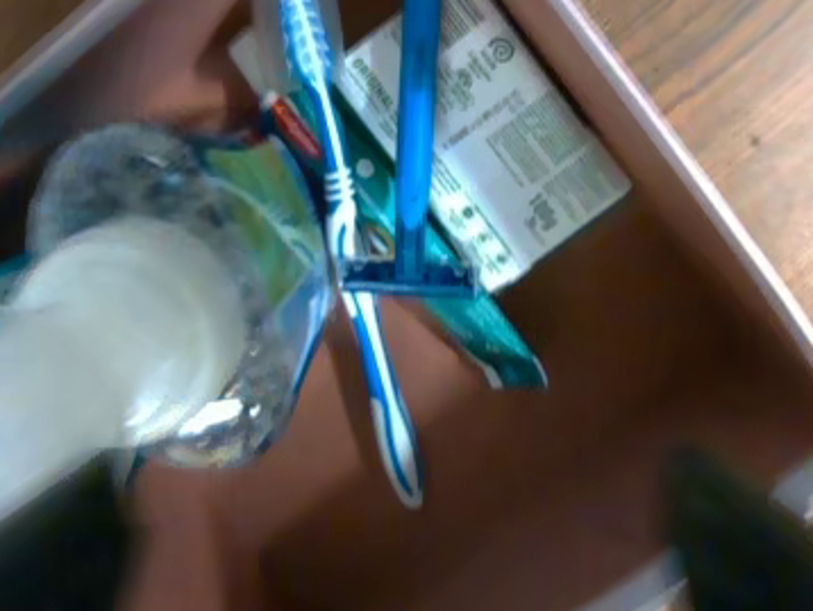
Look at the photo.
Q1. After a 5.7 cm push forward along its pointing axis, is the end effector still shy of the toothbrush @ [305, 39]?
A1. yes

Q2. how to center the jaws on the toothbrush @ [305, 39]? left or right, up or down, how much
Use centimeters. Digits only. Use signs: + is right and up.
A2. -2.8, 2.7

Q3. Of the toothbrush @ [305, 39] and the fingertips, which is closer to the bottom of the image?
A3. the fingertips

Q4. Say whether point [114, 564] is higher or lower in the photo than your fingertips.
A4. lower

